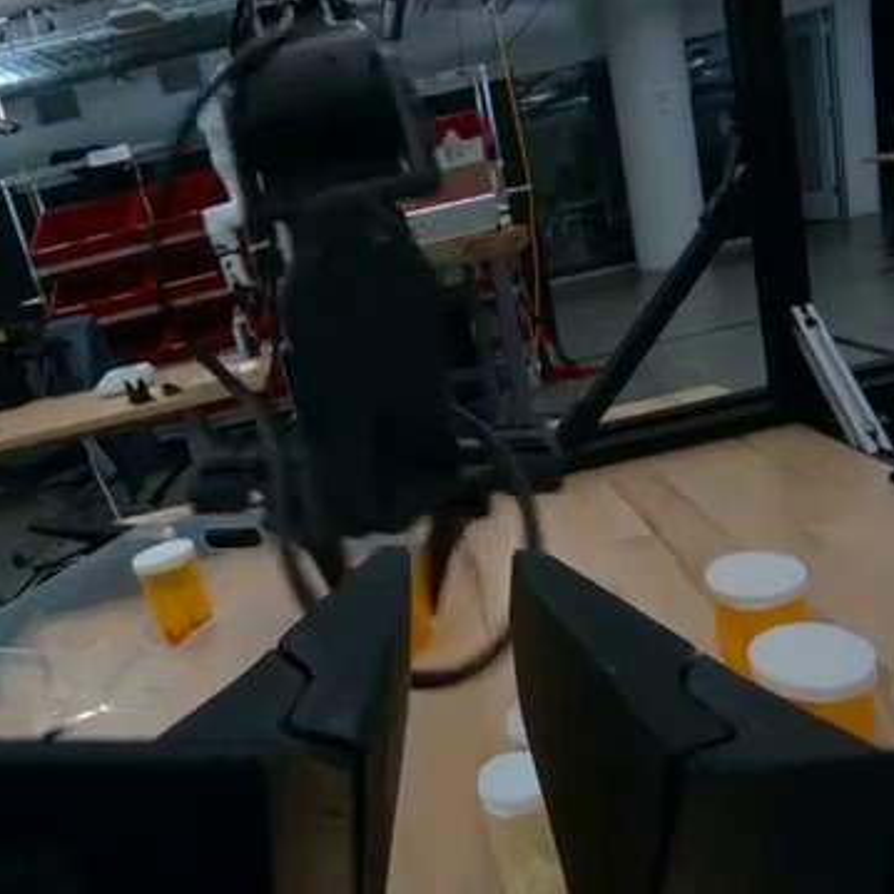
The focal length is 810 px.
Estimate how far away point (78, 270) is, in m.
3.724
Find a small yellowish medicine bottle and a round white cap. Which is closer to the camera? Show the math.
Small yellowish medicine bottle: pixel (165, 566), depth: about 55.4 cm
Round white cap: pixel (509, 783), depth: about 28.5 cm
Comparison: 28.5 < 55.4
Closer to the camera: round white cap
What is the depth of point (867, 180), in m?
4.798
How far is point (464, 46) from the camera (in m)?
4.365
